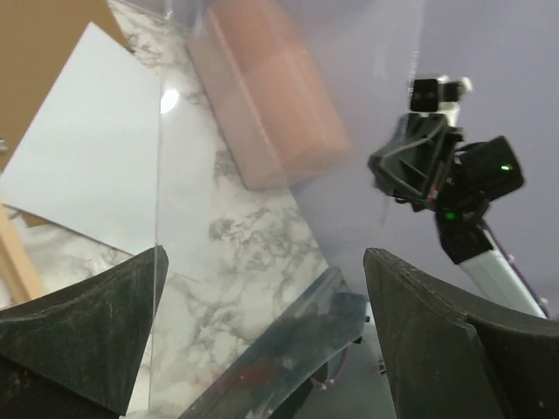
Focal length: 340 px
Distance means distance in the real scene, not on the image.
distance from the point at (22, 74) to the point at (58, 126) is roughly 76 millimetres
The distance between the lens and the point at (141, 77) is 633 millimetres.
Of the point at (72, 372) and the point at (22, 74), the camera is closer to the point at (72, 372).
Looking at the point at (58, 126) and the point at (500, 114), the one further back is the point at (500, 114).
The distance between the lens and the point at (93, 64) is 548 millimetres.
The vector from the point at (141, 77) to the point at (93, 64) has a length of 96 millimetres.
The range from the camera to the point at (24, 312) is 80 millimetres.
The segment joining the point at (72, 372) and the point at (24, 312) has a length of 18 millimetres.
